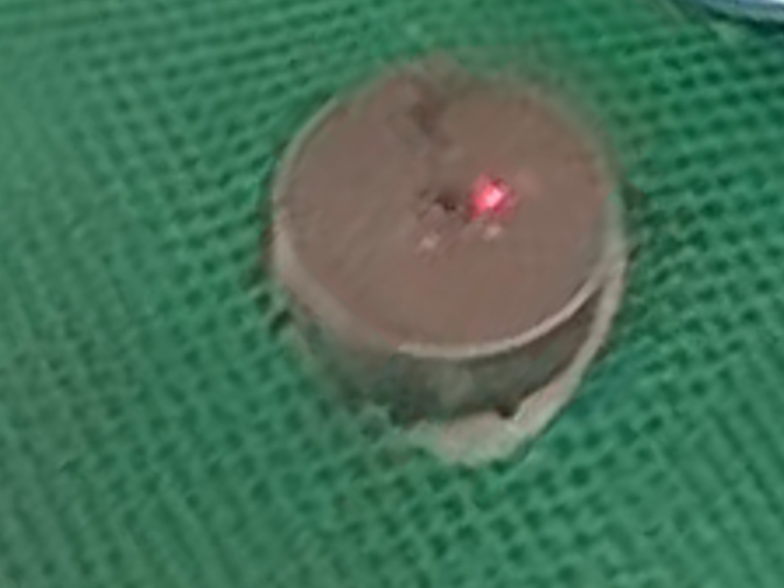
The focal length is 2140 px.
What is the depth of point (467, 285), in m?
0.626
